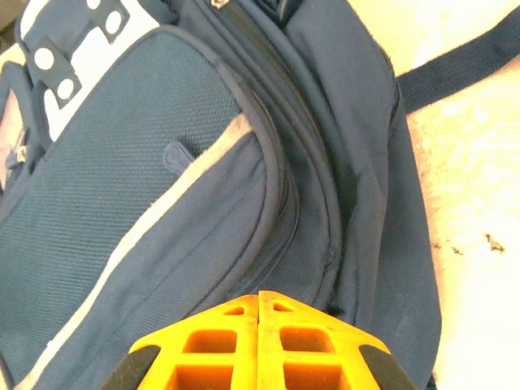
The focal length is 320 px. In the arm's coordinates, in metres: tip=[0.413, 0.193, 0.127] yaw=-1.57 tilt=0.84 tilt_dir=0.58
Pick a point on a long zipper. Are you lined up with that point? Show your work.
Long zipper: at (242, 18)
Going straight down, the gripper lands at: (322, 293)
Gap right in the image ≈ -0.030 m
Gap up in the image ≈ 0.135 m
Image right, in the arm's axes = (cos(yaw), sin(yaw)) = (cos(-1.57), sin(-1.57)) = (0.001, -1.000)
Image up, in the arm's axes = (-sin(yaw), cos(yaw)) = (1.000, 0.001)
Move = gap right × image right + gap up × image up = -0.030 × (0.001, -1.000) + 0.135 × (1.000, 0.001) = (0.135, 0.030) m
New position = tip + move = (0.413, 0.193) + (0.135, 0.030) = (0.548, 0.223) m
Distance to move = √(0.135² + 0.030²) = 0.138 m
Lined up (within 0.02 m)? 0.138 ≥ 0.02, so no
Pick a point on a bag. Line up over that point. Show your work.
Bag: at (214, 154)
Going straight down, the gripper lands at: (322, 293)
Gap right in the image ≈ -0.032 m
Gap up in the image ≈ 0.058 m
Image right, in the arm's axes = (cos(yaw), sin(yaw)) = (cos(-1.57), sin(-1.57)) = (0.001, -1.000)
Image up, in the arm's axes = (-sin(yaw), cos(yaw)) = (1.000, 0.001)
Move = gap right × image right + gap up × image up = -0.032 × (0.001, -1.000) + 0.058 × (1.000, 0.001) = (0.058, 0.032) m
New position = tip + move = (0.413, 0.193) + (0.058, 0.032) = (0.471, 0.225) m
Distance to move = √(0.058² + 0.032²) = 0.066 m
Already lined up (within 0.02 m)? 0.066 ≥ 0.02, so no
